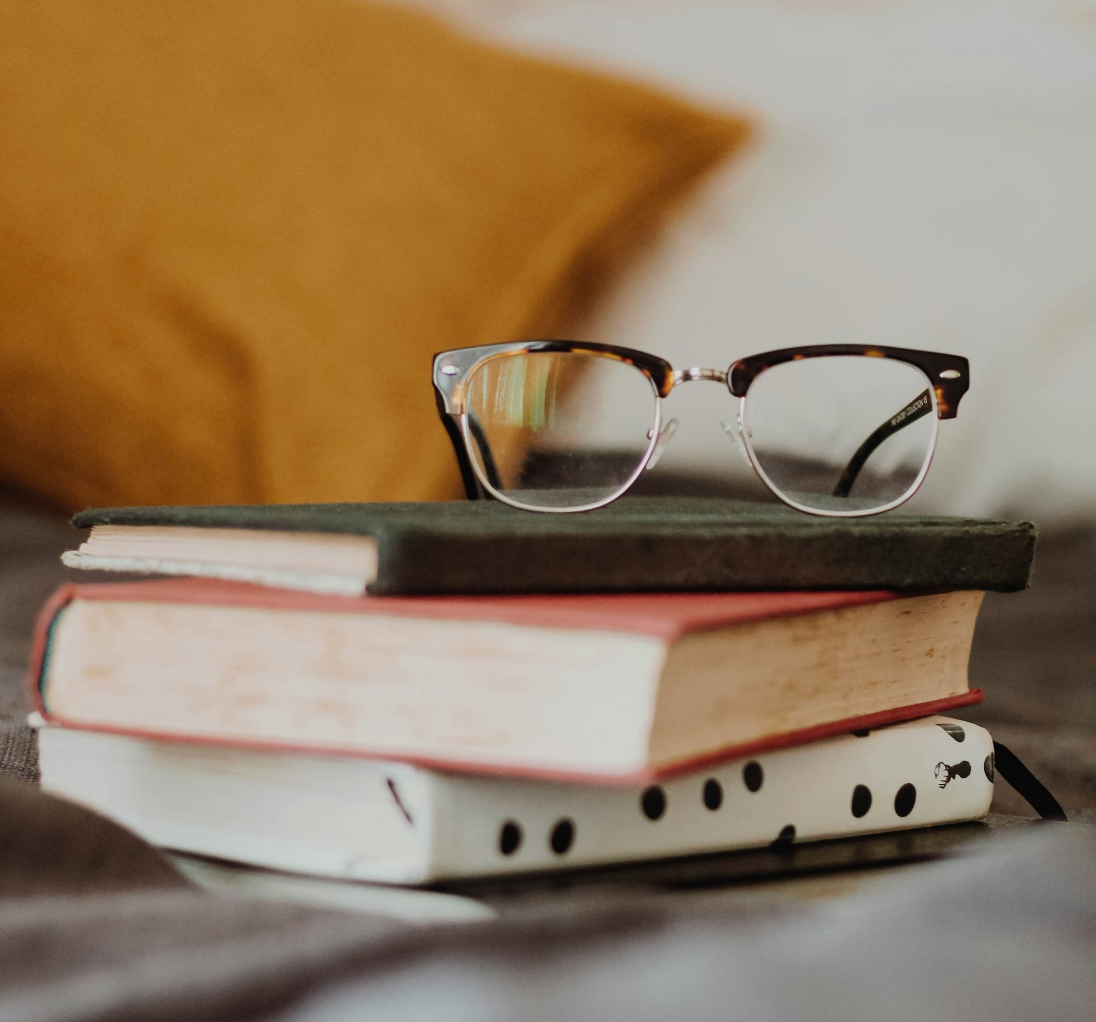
how far is the eyeglasses seen at x=622, y=428 from the green hardcover book seen at x=558, y=550 in real life
Measure in centimeters. Just the number.
15.3
Actual length of the white book with black spots seen at x=513, y=808, please. Measure in centimeters. Just the number.
21.1
Which is largest, the eyeglasses seen at x=622, y=428 or the red hardcover book seen at x=497, y=671?
red hardcover book
What's the span of the stack of books seen at x=515, y=682 along its longest direction in centimeters? Just the number.
20.9
